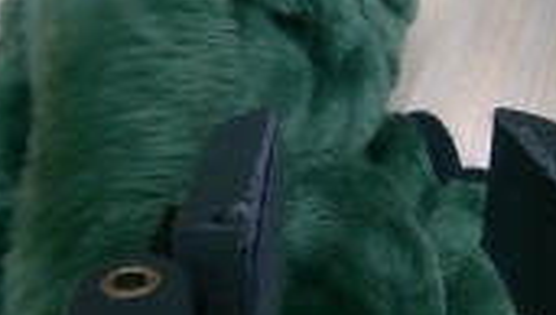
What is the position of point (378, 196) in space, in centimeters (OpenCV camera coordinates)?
(2.0, 0.8, 13.9)

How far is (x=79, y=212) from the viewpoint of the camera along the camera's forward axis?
0.409ft

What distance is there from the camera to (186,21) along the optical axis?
137mm

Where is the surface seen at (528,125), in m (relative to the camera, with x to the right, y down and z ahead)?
(0.036, -0.005, 0.100)

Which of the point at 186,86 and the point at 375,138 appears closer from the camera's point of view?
the point at 186,86

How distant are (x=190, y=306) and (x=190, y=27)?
0.077 metres

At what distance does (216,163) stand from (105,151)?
0.040 m

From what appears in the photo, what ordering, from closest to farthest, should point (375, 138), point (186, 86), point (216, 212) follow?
point (216, 212) < point (186, 86) < point (375, 138)

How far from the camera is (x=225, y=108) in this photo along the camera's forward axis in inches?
5.19

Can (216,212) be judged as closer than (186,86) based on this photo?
Yes

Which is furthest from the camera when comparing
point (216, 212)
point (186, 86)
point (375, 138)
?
point (375, 138)

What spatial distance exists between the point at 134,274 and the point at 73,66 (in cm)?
7.6

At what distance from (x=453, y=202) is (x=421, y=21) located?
7.9cm

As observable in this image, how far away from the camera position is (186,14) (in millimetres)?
139

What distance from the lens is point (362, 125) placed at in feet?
0.549

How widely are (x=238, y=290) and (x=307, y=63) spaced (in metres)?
0.091

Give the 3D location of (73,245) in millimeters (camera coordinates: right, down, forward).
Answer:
(-35, 15, 124)

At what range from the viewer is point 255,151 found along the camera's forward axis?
0.093 meters

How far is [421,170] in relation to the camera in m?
0.193

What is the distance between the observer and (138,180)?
0.122 meters

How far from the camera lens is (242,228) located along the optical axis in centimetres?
7.7
